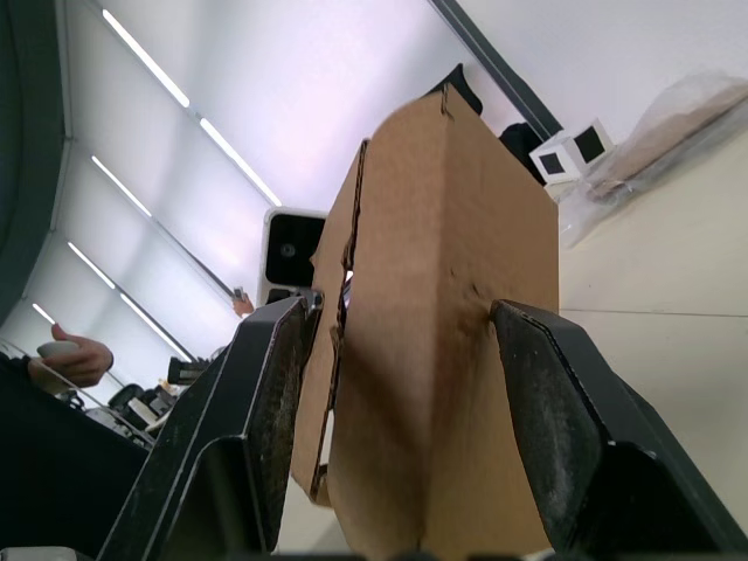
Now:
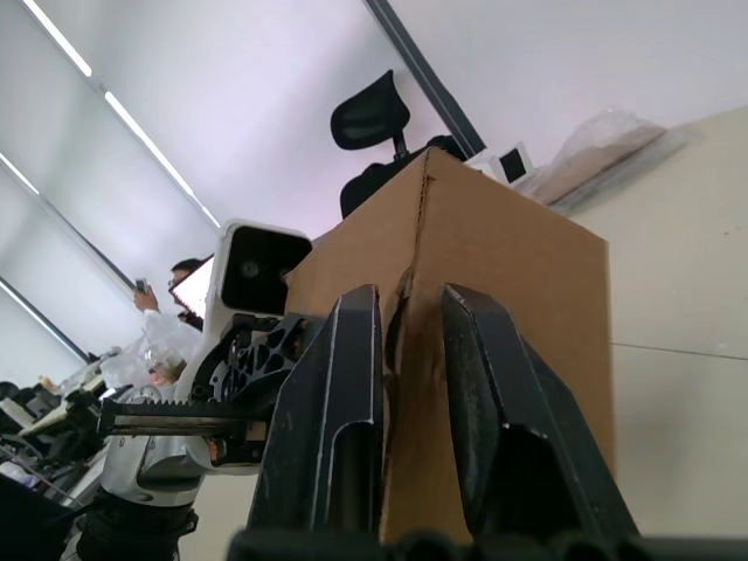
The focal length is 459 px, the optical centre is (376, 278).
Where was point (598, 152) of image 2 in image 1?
[681, 119]
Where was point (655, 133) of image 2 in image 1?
[746, 90]
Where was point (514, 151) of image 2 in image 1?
[590, 129]
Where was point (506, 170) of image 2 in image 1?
[582, 149]
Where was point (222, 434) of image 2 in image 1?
moved
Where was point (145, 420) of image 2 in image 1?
moved
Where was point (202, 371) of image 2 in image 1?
moved
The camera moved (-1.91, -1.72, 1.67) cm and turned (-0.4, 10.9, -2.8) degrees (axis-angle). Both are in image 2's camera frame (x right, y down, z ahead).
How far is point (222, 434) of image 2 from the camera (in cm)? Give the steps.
Match in image 1: it moved, so can't triangulate
Estimated depth: about 14.7 cm
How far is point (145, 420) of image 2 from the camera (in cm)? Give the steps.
Match in image 1: it moved, so can't triangulate
Estimated depth: about 12.8 cm
